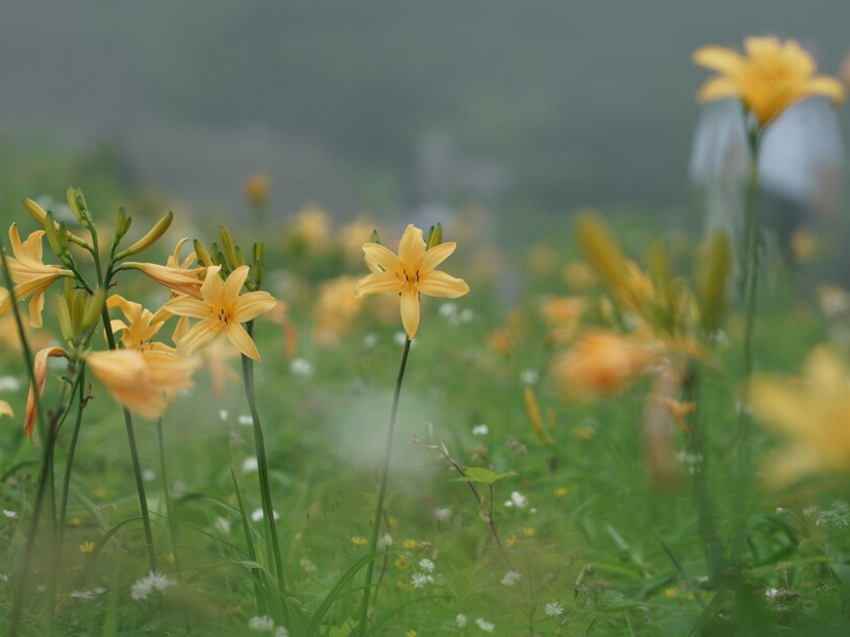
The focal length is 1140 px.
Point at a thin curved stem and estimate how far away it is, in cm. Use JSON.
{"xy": [384, 487], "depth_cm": 82.9}
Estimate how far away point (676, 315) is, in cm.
67.1
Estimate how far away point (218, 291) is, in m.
0.787
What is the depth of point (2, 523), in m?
1.019
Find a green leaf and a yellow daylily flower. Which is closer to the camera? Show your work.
Green leaf: at (483, 475), depth ≈ 87.9 cm
Yellow daylily flower: at (837, 412), depth ≈ 59.2 cm
Depths: 59.2 < 87.9
Closer: yellow daylily flower
